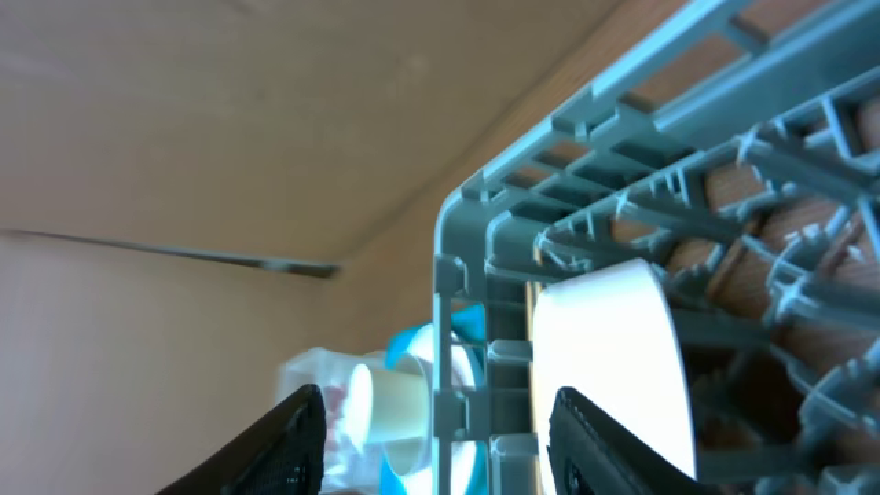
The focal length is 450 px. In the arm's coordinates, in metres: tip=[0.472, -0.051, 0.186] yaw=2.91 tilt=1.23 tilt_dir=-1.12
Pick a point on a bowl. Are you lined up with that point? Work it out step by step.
Bowl: pixel (607, 359)
Spot straight below the gripper: (840, 422)
Offset right in the picture: about -0.042 m
Offset up in the picture: about 0.023 m
Picture right, in the arm's axes = (cos(yaw), sin(yaw)) = (cos(2.91), sin(2.91)) = (-0.973, 0.230)
Picture up, in the arm's axes = (-sin(yaw), cos(yaw)) = (-0.230, -0.973)
Move = offset right * picture right + offset up * picture up = -0.042 * (-0.973, 0.230) + 0.023 * (-0.230, -0.973) = (0.036, -0.032) m
New position = tip + move = (0.472, -0.051) + (0.036, -0.032) = (0.508, -0.083) m
Length of the move = sqrt(0.036^2 + (-0.032)^2) = 0.048 m
Lined up (within 0.02 m)? 0.048 >= 0.02, so no
